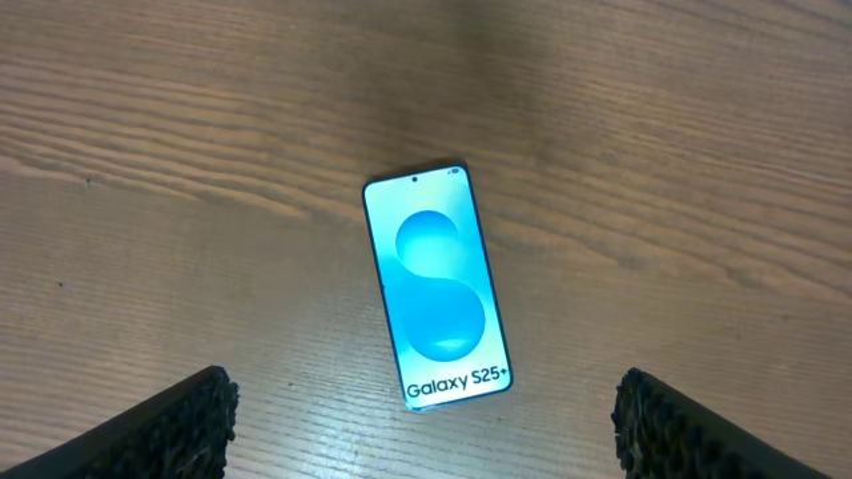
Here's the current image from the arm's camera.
> how far r the fingers from the phone near x=435, y=285
Round it.
20cm from the fingertips.
